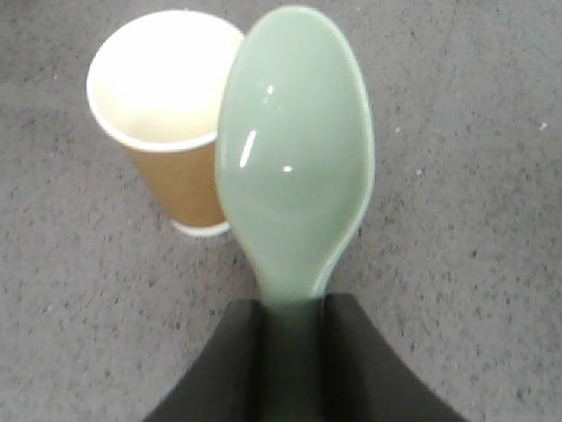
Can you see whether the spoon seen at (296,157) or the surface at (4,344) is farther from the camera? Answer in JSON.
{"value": "surface at (4,344)"}

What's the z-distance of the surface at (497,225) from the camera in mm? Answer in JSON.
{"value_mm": 390}

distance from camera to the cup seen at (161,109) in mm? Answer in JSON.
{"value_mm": 352}

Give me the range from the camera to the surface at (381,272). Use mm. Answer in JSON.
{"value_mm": 376}

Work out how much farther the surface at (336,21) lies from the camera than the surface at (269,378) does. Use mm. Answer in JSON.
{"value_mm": 360}

